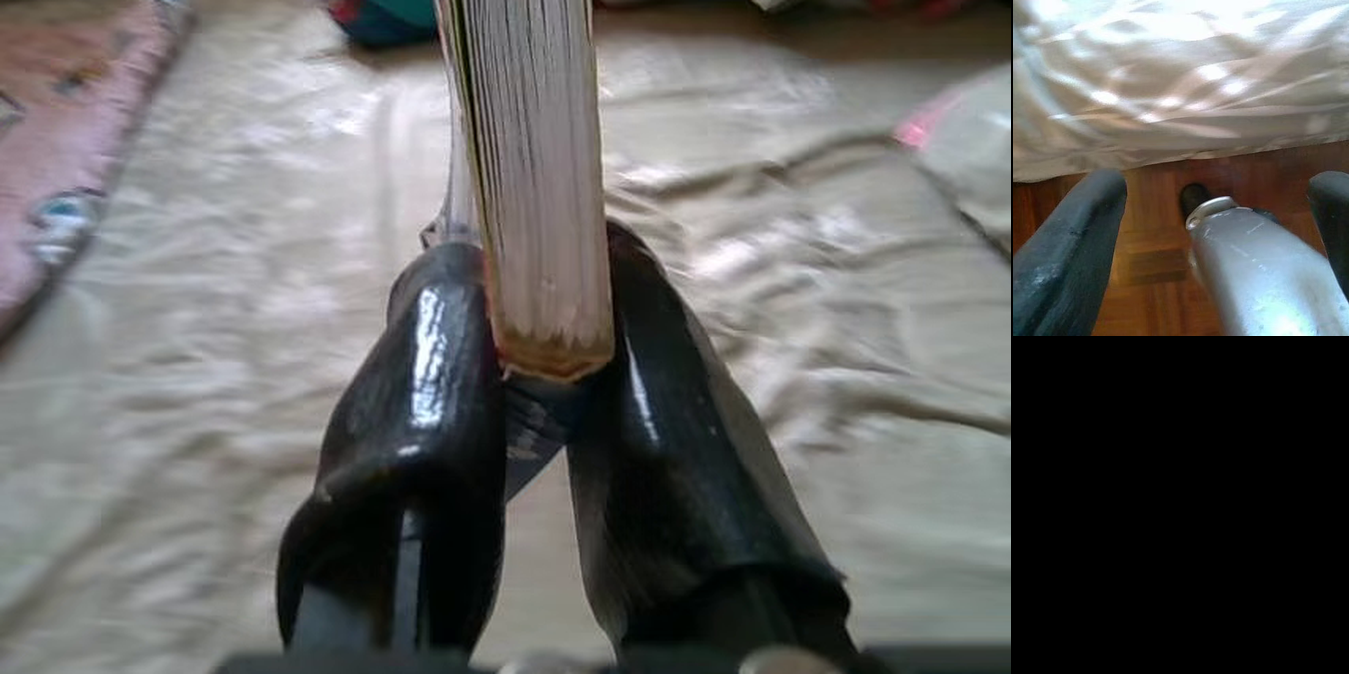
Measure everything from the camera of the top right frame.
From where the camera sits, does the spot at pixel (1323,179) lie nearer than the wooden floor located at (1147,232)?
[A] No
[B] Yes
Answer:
B
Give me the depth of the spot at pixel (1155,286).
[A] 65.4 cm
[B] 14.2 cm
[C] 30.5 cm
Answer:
A
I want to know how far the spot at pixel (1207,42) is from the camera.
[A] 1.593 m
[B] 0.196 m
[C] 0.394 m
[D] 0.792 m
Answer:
B
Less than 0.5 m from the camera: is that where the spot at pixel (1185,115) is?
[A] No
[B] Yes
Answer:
B
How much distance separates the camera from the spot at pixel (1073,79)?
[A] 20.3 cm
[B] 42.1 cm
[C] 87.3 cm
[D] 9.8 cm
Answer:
A
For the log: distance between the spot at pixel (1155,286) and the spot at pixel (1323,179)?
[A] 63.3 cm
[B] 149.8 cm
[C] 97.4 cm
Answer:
A
